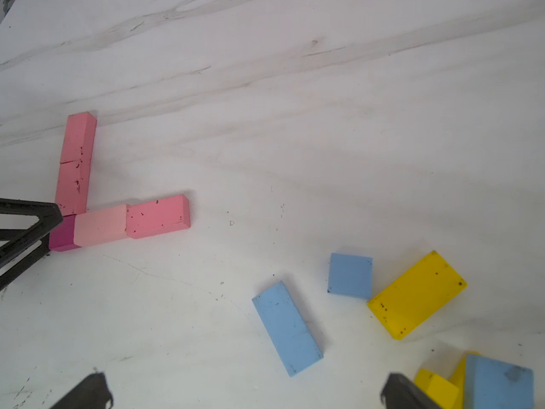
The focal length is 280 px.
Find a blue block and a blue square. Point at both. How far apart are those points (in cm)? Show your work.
Blue block: at (284, 323), depth ≈ 22.0 cm
Blue square: at (350, 269), depth ≈ 21.9 cm
Gap in the image plane ≈ 6.4 cm
Depth gap = 22.0 - 21.9 = 0.1 cm
Total distance = sqrt(gap in the image plane^2 + depth gap^2) = sqrt(6.4^2 + 0.1^2) = 6.4 cm
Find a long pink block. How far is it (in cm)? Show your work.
Position in the image: (163, 216)
Opposite edges: (126, 223), (189, 210)
Size in pixels = sqrt((189 - 126)^2 + (223 - 210)^2) = 64 px
Physical size ≈ 6.4 cm
Distance = focal length * physical size / size in pixels = 280 * 6.4 / 64 = 28.0 cm
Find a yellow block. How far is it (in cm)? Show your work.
Position in the image: (431, 283)
Opposite edges: (381, 323), (451, 267)
Size in pixels = sqrt((451 - 381)^2 + (323 - 267)^2) = 90 px
Physical size ≈ 6.2 cm
Distance = focal length * physical size / size in pixels = 280 * 6.2 / 90 = 19.3 cm
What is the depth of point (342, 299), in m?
0.228
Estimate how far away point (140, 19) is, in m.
0.378
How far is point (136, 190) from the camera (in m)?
0.303
